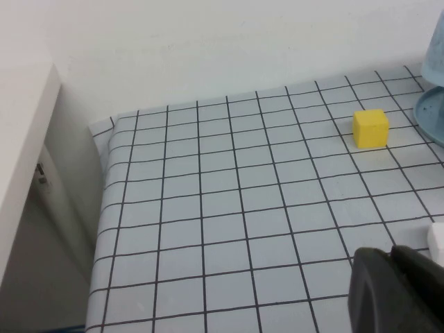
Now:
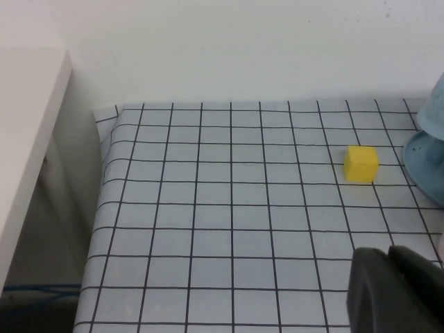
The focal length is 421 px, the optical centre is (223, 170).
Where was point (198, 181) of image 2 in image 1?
[201, 172]
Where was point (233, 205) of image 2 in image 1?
[241, 189]
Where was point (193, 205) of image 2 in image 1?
[199, 194]
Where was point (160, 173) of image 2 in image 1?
[161, 170]
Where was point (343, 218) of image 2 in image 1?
[362, 184]
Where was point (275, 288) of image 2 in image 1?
[298, 264]
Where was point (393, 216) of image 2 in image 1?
[415, 175]
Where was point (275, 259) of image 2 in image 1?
[293, 234]
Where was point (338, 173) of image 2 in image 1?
[348, 143]
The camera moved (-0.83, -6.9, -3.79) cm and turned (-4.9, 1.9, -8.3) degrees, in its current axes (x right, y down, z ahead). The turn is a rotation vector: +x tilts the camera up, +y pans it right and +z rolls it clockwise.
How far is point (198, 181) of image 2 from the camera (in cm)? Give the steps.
Same point in image 1: (201, 172)
Lens distortion: small
Without the rotation = (201, 172) rotated by (4.9, -1.9, 8.3) degrees = (189, 132)
Disparity in y = 132 - 181 = -49 px
Pixels from centre = 132 - 170 = -38 px
Depth = (focal length × move down - pixels from centre × move ahead) / disparity = (421 × (-6.9) - (-38) × (-3.79)) / (-49) = (-2904.9 - 144.02) / (-49) = -3048.92 / (-49) = 62.2 cm
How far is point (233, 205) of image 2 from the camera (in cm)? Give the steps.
Same point in image 1: (241, 189)
Lens distortion: small
Without the rotation = (241, 189) rotated by (4.9, -1.9, 8.3) degrees = (227, 154)
Disparity in y = 154 - 205 = -51 px
Pixels from centre = 154 - 170 = -16 px
Depth = (focal length × move down - pixels from centre × move ahead) / disparity = (421 × (-6.9) - (-16) × (-3.79)) / (-51) = (-2904.9 - 60.64) / (-51) = -2965.54 / (-51) = 58.1 cm
